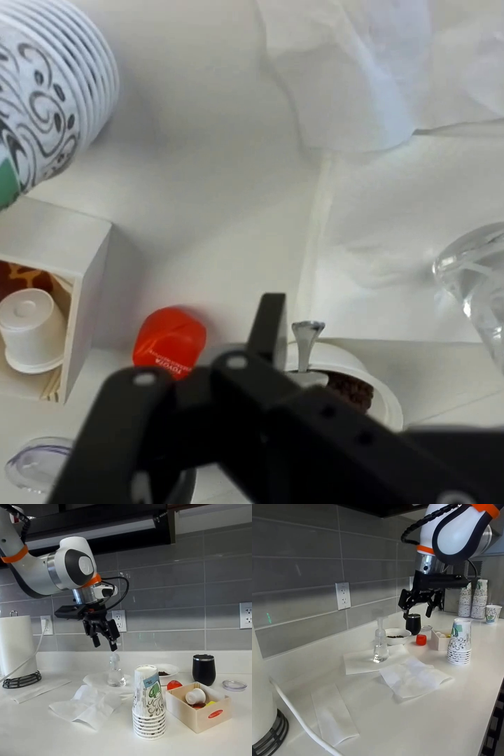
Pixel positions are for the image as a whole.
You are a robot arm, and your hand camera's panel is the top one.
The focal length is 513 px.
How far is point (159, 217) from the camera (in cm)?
35.8
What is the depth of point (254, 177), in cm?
34.4
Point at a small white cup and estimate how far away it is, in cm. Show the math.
Pixel: (29, 329)
Endpoints: (20, 289), (45, 371)
Apparent size = sqrt((45 - 20)**2 + (371 - 289)**2) = 86 px
Real size ~ 6.2 cm
Distance from the camera = focal length * real size / apparent size = 513 * 6.2 / 86 = 37.0 cm
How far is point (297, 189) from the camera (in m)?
0.350
